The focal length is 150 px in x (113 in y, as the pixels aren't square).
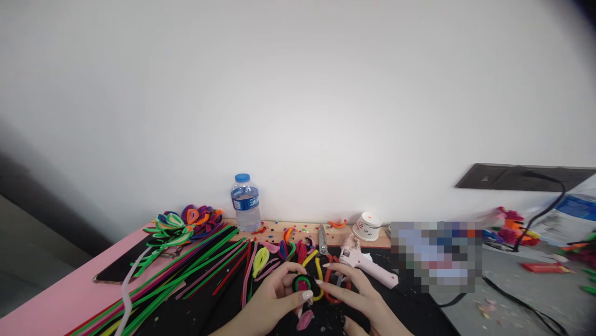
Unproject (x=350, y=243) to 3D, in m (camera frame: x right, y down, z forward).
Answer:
(0.127, 0.244, 0.359)

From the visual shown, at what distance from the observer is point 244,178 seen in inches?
12.88

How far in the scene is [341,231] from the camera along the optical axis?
42.8cm

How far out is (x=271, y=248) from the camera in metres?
0.356

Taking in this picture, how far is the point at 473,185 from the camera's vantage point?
35.2 centimetres

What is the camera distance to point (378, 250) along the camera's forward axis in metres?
0.371

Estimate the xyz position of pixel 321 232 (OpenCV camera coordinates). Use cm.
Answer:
(6.5, 24.0, 41.3)

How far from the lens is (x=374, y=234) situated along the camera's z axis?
394 millimetres

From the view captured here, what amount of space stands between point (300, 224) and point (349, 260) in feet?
0.556

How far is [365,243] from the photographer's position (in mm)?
388

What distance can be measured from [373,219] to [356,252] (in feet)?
0.370

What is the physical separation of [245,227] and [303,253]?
176mm

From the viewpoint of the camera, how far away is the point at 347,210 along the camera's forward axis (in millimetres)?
435

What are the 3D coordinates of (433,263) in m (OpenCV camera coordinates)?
(0.309, 0.287, 0.336)

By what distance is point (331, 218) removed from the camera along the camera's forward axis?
454 mm
